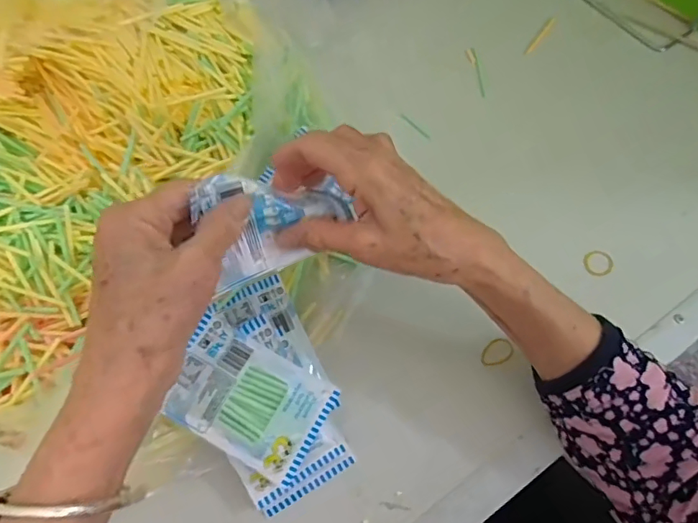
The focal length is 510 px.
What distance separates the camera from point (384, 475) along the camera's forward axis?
1.134 ft

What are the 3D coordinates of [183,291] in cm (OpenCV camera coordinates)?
(-7.5, 1.3, 24.0)

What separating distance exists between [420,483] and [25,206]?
0.371m

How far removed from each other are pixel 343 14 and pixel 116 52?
209 millimetres

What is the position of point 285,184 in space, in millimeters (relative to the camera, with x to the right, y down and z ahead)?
(-41, -50, 334)

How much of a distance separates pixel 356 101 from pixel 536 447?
32.4cm

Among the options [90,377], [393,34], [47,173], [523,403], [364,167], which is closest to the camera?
[90,377]

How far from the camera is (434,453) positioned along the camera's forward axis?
0.351 metres

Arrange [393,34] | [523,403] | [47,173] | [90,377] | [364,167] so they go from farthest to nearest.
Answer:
[393,34], [47,173], [523,403], [364,167], [90,377]

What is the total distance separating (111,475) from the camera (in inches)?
9.08

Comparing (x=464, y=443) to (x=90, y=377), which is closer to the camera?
(x=90, y=377)

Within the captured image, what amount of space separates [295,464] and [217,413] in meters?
0.059

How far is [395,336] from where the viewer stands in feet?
1.265

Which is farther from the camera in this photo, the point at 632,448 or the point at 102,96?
the point at 102,96

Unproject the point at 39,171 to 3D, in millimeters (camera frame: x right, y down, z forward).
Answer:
(-261, -77, 449)

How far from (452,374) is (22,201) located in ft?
1.206

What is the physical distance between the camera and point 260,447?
0.329 meters

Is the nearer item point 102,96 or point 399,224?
point 399,224

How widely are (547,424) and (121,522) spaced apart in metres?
0.280

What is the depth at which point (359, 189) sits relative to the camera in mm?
277

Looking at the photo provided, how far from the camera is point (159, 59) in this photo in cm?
44.7

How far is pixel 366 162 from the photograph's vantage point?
0.276 meters

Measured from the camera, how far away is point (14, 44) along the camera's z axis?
443mm
